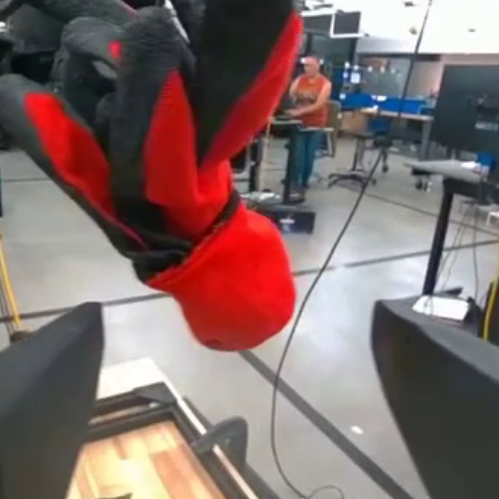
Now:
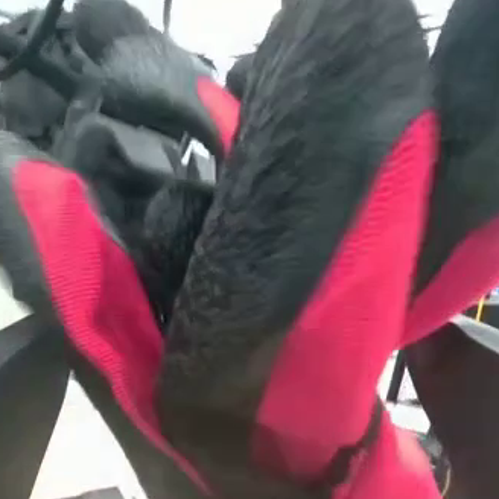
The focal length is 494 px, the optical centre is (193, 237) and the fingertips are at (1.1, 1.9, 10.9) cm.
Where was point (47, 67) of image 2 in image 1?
[42, 0]
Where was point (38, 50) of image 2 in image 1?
out of view
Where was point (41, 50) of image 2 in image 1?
out of view
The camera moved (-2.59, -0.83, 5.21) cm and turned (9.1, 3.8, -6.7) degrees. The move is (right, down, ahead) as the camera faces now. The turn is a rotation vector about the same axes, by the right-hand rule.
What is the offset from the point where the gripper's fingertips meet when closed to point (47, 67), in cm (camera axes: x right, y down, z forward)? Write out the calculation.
Same point in image 1: (42, 0)
Lens distortion: small
Corrected for the turn = (42, 0) rotated by (-9.1, -3.8, 6.7) degrees = (40, 70)
Disparity in x = 40 - 47 = -7 px, too small to triangulate
Depth ≈ 24.4 cm
Right of the camera = (x - centre x) × depth / focal length = (47 - 193) × 24.4 / 494 = -7.2 cm
Down from the camera = (y - centre y) × depth / focal length = (67 - 237) × 24.4 / 494 = -8.4 cm
Offset = (right, down, depth) - fingertips = (-7.2, -8.4, 24.4) - (1.1, 1.9, 10.9) = (-8.3, -10.3, 13.5) cm
Between the fingers? no
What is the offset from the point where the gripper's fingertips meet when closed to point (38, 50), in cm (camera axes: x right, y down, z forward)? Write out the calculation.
Same point in image 1: out of view, so can't triangulate
Depth ≈ 24.0 cm
Right of the camera = (x - centre x) × depth / focal length = (38 - 193) × 24.0 / 494 = -7.5 cm
Down from the camera = (y - centre y) × depth / focal length = (50 - 237) × 24.0 / 494 = -9.1 cm
Offset = (right, down, depth) - fingertips = (-7.5, -9.1, 24.0) - (1.1, 1.9, 10.9) = (-8.6, -11.0, 13.1) cm
Between the fingers? no
